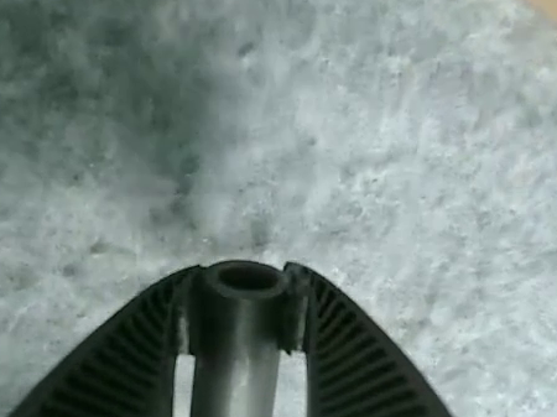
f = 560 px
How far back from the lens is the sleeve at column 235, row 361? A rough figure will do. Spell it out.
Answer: one hundred eleven millimetres
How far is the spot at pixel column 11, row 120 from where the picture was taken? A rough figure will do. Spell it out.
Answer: one hundred sixty millimetres
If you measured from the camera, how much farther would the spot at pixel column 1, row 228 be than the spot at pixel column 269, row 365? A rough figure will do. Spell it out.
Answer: forty-five millimetres
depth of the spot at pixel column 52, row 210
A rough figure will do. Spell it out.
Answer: one hundred sixty-two millimetres
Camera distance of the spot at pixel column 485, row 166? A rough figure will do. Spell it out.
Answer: one hundred eighty-five millimetres
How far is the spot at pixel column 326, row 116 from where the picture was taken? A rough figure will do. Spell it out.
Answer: one hundred seventy-four millimetres
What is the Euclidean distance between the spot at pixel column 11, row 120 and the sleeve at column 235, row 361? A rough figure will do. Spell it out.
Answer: one hundred millimetres
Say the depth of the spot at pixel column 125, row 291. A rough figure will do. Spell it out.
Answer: one hundred sixty-seven millimetres
